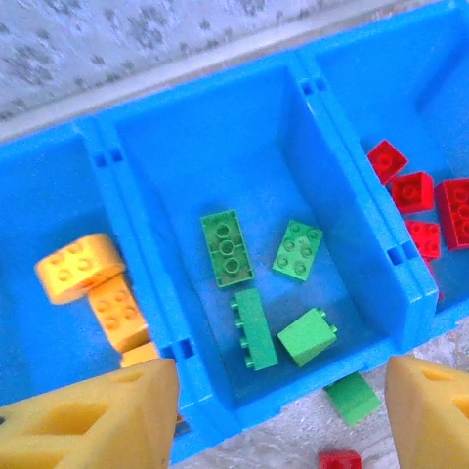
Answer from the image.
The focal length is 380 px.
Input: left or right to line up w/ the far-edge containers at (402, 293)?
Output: Right.
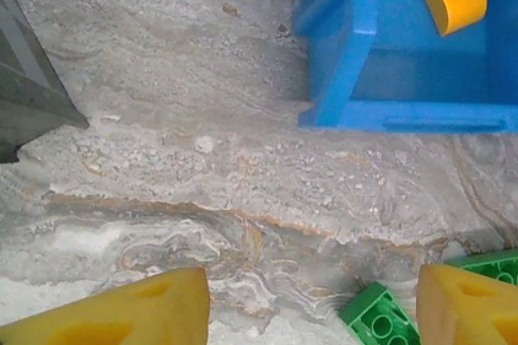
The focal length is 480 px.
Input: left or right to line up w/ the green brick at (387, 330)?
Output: Right.
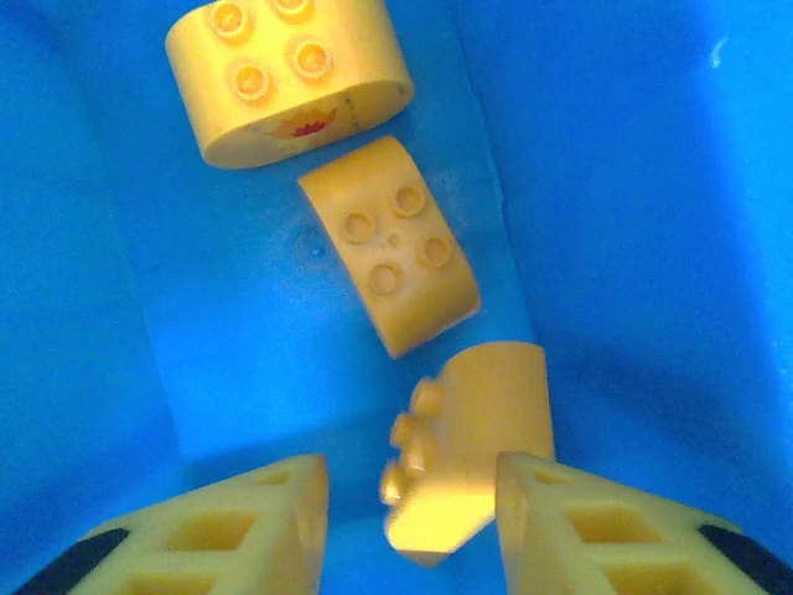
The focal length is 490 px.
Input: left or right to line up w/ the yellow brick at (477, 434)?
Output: Right.
